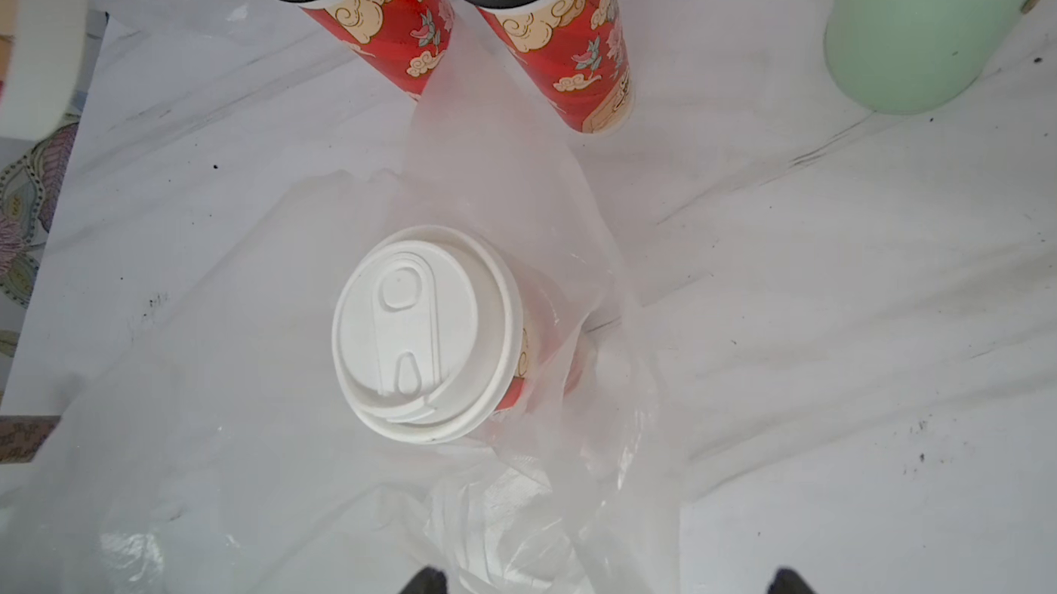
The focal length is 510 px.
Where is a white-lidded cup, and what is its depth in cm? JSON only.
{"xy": [432, 360], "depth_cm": 20.3}
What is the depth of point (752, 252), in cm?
35.7
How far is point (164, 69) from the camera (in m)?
0.528
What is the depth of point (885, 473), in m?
0.319
